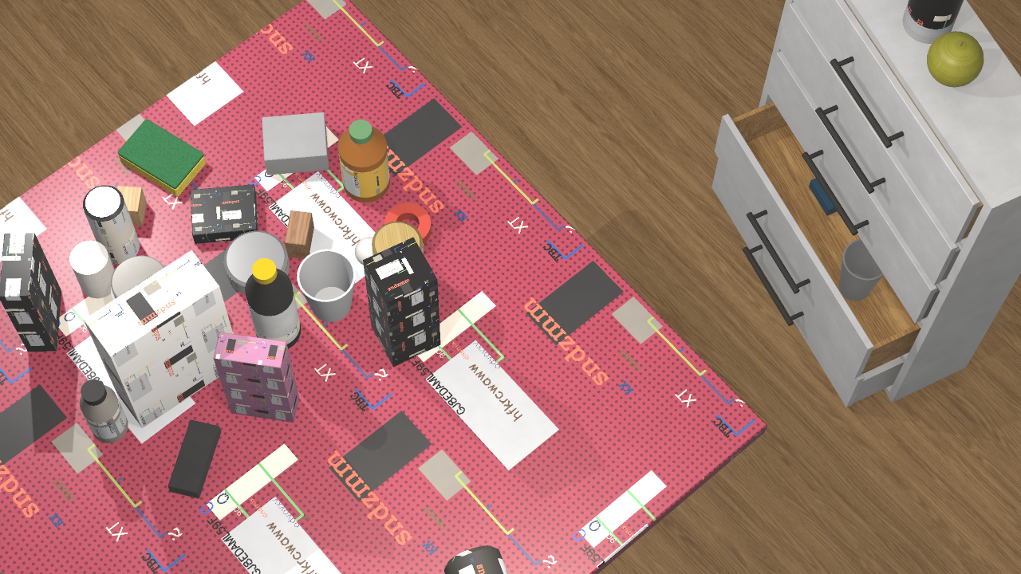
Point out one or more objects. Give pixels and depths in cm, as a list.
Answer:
- box (223, 213): 259.1 cm
- block (299, 234): 255.8 cm

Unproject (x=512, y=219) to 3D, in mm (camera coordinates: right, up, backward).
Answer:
(3, 92, -2622)

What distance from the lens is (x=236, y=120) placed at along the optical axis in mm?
2684

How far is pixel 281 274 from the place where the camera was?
95.12 inches

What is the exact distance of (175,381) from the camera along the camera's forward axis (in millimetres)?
2441

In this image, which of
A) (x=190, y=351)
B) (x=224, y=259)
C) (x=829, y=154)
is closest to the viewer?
(x=190, y=351)

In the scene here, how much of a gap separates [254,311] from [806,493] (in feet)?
4.329

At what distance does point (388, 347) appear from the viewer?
2.488m

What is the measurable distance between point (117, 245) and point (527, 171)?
1267 mm

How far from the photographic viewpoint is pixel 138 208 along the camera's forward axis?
8.448 ft

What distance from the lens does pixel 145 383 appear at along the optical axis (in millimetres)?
2389

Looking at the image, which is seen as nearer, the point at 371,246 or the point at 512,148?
the point at 371,246

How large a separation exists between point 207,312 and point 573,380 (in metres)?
0.494

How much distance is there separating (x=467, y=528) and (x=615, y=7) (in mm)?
1659

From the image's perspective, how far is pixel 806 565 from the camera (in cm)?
333.1

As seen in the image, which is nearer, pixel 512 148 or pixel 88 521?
pixel 88 521

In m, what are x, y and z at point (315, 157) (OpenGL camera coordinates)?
(-0.266, 0.177, -2.616)

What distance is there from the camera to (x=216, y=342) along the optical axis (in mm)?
2429
